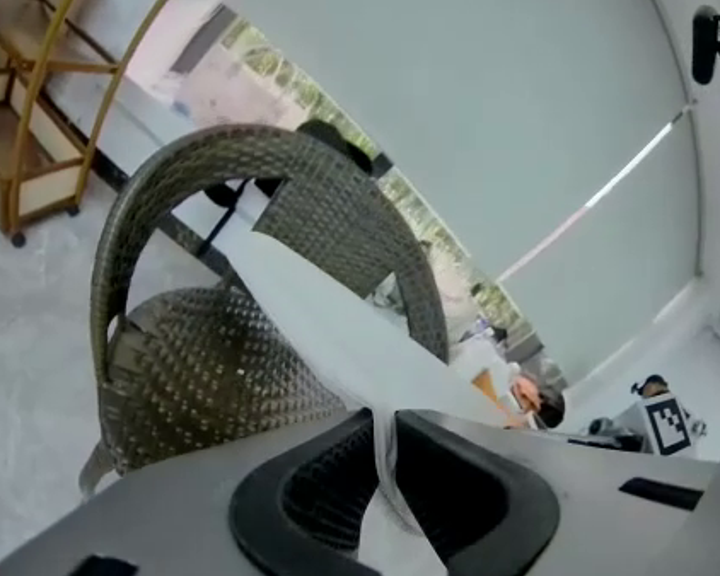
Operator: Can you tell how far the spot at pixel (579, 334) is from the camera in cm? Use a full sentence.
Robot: The spot at pixel (579, 334) has a depth from the camera of 144.9 centimeters.
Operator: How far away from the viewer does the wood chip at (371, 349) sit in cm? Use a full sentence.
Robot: This photo doesn't show any wood chip.
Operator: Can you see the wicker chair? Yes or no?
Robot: Yes.
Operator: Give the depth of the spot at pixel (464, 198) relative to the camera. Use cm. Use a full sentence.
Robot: The estimated depth of the spot at pixel (464, 198) from the camera is 98.0 centimeters.
